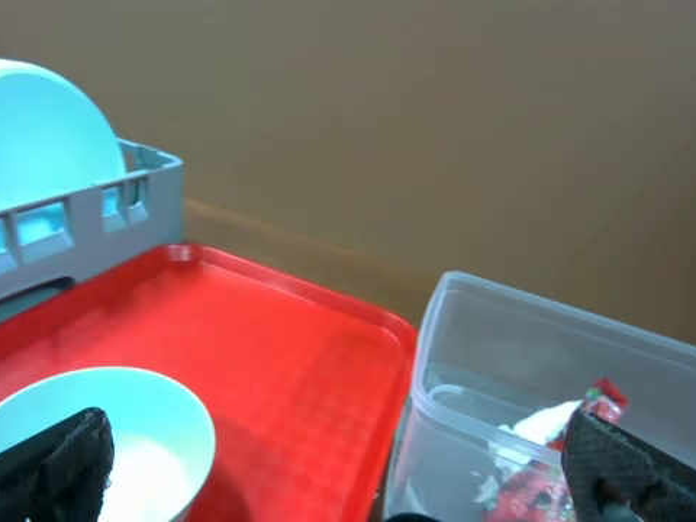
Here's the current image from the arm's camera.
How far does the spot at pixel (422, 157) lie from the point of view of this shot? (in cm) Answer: 58.0 centimeters
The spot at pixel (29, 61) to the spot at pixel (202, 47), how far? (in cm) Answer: 30.2 centimeters
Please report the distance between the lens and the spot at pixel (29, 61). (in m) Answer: 0.693 meters
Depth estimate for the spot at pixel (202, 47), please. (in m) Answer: 0.611 meters
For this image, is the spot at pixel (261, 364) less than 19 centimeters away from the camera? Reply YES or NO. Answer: NO
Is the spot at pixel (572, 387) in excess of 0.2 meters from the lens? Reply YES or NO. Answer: YES
